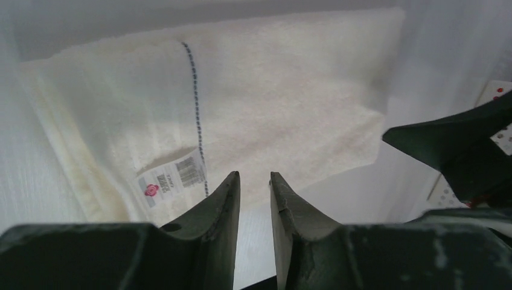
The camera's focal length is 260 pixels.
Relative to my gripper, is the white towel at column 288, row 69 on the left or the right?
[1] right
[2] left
1

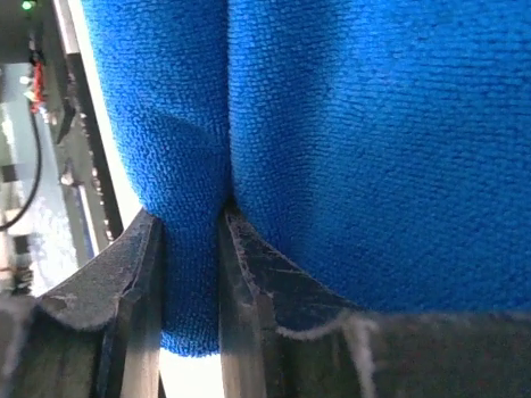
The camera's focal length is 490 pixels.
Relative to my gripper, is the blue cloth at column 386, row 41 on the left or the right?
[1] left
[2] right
2

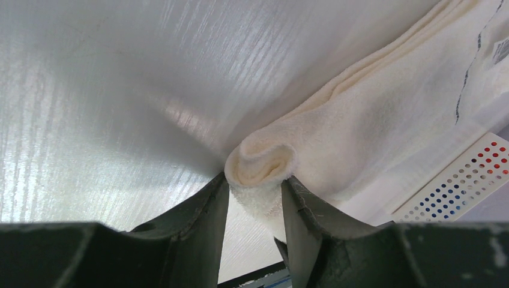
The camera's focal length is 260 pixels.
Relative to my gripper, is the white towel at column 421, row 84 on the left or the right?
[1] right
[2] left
1

